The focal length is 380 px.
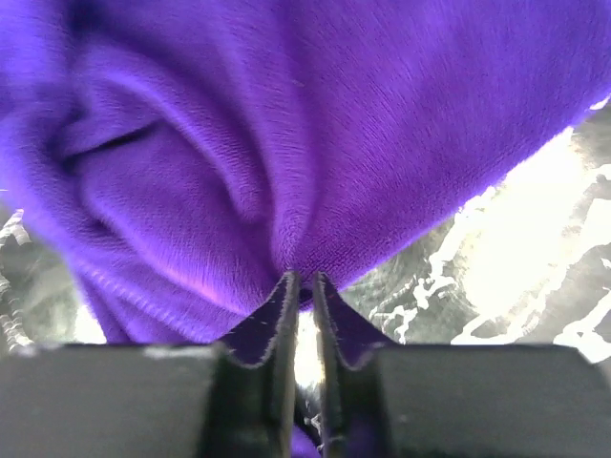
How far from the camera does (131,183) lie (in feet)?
0.429

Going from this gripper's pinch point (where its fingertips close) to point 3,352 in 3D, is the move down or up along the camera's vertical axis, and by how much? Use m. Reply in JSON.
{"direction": "down", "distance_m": 0.058}

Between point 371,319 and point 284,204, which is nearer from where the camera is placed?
point 371,319

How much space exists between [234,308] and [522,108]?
0.397 feet

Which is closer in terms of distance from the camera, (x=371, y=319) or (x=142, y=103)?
(x=371, y=319)

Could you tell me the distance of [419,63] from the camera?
12.3 centimetres

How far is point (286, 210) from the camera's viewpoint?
0.137m

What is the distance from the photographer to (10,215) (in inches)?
7.41

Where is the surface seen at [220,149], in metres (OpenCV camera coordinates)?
(-0.032, -0.030, 0.132)

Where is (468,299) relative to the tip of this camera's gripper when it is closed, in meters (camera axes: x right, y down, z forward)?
(0.072, 0.010, 0.014)

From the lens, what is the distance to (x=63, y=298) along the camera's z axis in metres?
0.208

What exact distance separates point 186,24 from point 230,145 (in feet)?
0.140

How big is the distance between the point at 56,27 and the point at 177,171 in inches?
2.22

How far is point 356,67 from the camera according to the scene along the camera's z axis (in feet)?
0.416

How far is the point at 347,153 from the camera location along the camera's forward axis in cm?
13.5

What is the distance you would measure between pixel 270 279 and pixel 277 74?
0.073m

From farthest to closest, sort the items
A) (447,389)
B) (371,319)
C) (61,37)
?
(61,37), (371,319), (447,389)

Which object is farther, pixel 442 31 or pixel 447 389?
pixel 442 31

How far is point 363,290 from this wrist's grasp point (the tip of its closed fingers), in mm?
35

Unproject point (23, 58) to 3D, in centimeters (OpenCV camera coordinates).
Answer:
(-9.2, -5.6, 11.9)

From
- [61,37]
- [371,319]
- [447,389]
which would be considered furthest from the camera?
[61,37]

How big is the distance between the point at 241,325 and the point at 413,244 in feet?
0.298

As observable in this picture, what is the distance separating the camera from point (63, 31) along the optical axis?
118 mm

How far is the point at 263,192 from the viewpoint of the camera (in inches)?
5.42

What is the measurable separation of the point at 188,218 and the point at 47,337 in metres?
0.164

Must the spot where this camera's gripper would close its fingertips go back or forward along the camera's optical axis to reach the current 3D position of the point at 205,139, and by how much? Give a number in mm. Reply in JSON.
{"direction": "back", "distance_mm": 18}

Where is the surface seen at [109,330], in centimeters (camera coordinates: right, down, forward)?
(-9.5, 4.6, 17.5)
